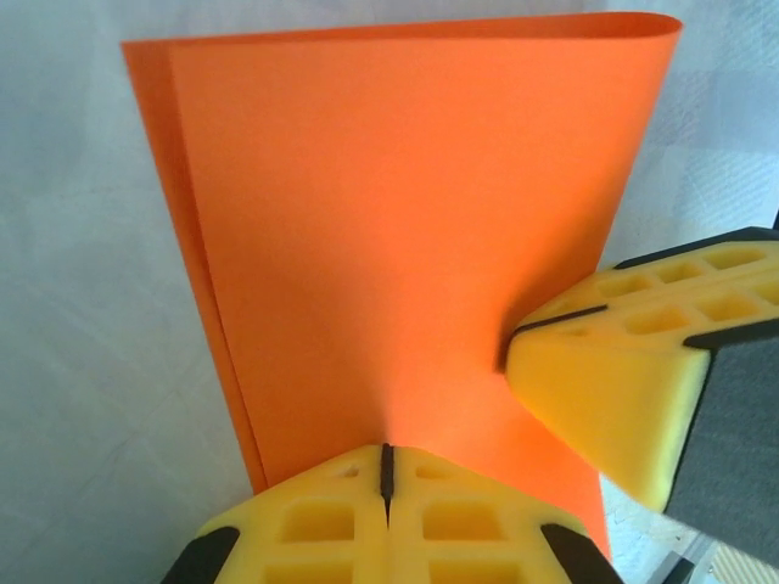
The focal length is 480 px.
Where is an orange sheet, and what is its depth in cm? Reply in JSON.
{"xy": [385, 191], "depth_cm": 7.3}
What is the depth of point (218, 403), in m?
0.07
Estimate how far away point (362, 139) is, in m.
0.07
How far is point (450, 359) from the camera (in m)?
0.10
